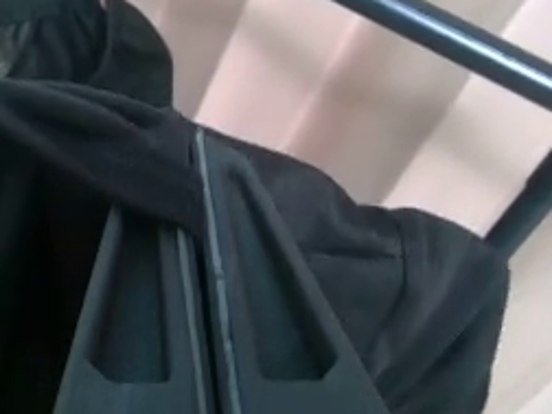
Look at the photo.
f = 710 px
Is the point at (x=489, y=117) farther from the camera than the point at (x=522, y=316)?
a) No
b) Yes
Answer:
a) No
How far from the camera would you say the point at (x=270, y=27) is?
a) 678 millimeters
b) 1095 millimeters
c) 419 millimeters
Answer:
a) 678 millimeters
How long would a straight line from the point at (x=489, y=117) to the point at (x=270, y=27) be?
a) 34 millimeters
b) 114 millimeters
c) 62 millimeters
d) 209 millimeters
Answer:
d) 209 millimeters
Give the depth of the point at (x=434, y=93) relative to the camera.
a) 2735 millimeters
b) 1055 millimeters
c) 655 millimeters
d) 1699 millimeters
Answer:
c) 655 millimeters
